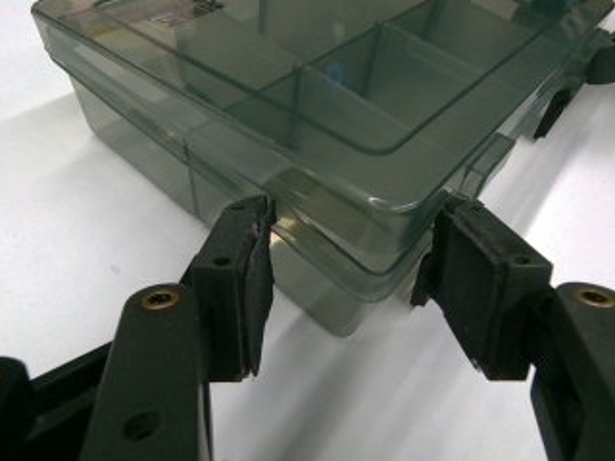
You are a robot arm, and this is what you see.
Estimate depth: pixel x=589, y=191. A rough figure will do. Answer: 0.18m
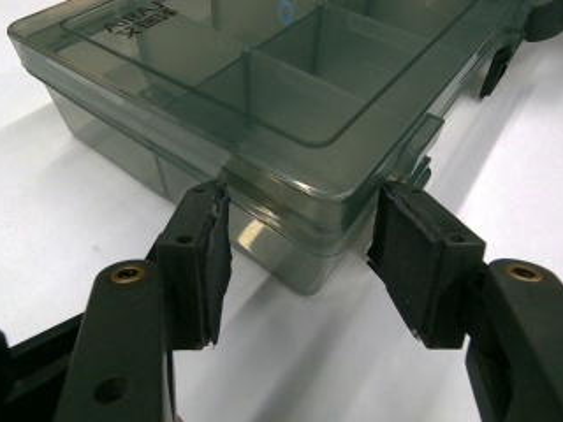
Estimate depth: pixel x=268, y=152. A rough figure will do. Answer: 0.09m
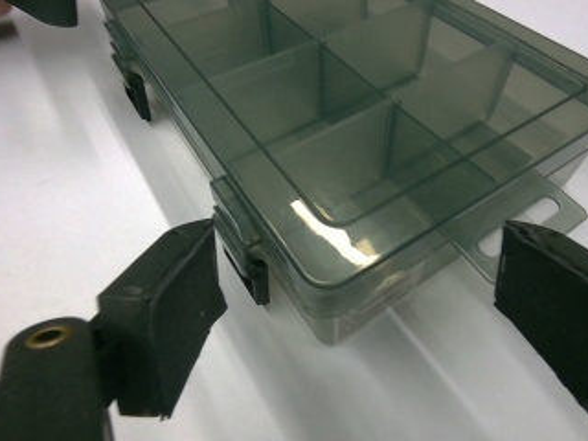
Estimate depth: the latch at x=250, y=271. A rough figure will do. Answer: 0.12m
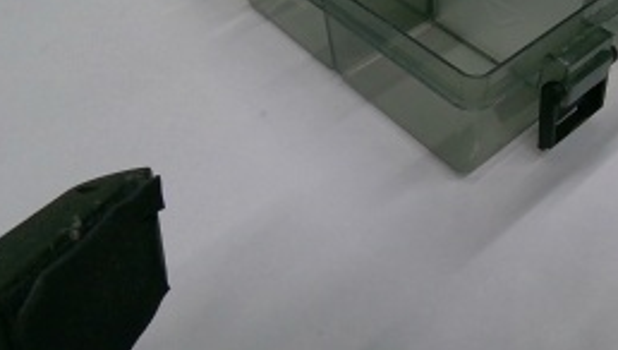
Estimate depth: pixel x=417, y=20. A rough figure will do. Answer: 0.20m
